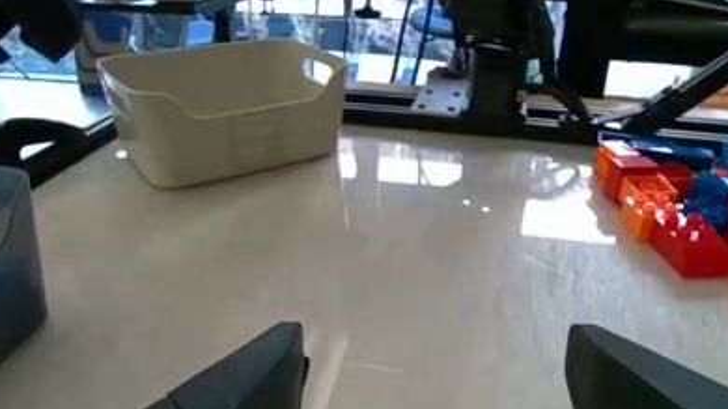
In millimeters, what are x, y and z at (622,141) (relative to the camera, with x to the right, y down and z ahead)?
(235, -57, 556)

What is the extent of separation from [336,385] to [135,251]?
193 millimetres

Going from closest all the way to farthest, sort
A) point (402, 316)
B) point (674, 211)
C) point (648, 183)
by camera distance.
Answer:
point (402, 316) → point (674, 211) → point (648, 183)

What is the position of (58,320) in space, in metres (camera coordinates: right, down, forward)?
(-0.176, 0.067, 0.342)

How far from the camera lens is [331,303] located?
1.186 ft

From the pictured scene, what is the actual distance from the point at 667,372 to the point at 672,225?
0.372 metres

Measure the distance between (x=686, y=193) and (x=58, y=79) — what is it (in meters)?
3.747

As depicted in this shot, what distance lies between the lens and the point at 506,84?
605 millimetres

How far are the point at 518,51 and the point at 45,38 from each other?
1.517 ft

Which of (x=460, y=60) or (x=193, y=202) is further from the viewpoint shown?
(x=460, y=60)

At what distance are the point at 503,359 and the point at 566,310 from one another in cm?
6.4

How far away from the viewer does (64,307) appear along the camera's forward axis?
354 millimetres

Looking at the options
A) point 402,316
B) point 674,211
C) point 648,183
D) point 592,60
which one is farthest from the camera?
point 592,60

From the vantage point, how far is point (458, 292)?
1.225ft

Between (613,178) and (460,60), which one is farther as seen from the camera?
(460,60)

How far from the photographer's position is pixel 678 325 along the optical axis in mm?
345

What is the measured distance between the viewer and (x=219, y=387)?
0.256 feet

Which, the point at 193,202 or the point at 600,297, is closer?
the point at 600,297

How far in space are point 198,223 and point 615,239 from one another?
305 millimetres

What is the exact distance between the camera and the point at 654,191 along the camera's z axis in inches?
17.90

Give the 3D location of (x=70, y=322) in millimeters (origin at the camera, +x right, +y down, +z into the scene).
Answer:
(-169, 67, 341)

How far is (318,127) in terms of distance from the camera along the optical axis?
54.5 cm

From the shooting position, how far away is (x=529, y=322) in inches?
13.65
